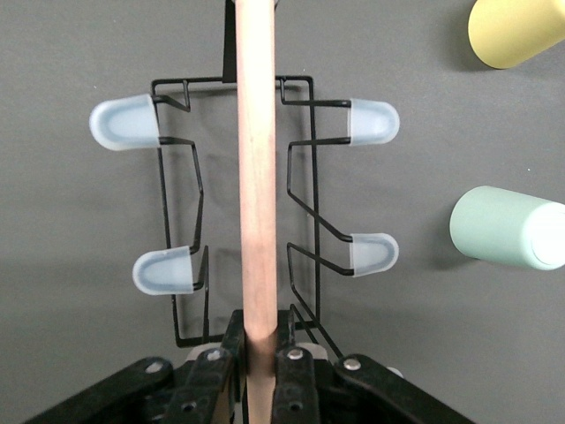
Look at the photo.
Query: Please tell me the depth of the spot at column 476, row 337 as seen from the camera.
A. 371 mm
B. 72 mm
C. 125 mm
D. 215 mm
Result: A. 371 mm
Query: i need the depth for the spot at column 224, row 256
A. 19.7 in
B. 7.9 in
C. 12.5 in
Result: C. 12.5 in
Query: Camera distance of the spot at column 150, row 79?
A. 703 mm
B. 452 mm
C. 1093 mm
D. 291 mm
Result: D. 291 mm
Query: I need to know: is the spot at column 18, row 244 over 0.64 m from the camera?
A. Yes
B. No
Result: B. No
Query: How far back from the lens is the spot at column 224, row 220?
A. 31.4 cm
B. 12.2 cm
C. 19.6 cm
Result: A. 31.4 cm
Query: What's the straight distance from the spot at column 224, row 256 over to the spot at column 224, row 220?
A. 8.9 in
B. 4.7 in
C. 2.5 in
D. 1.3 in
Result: D. 1.3 in
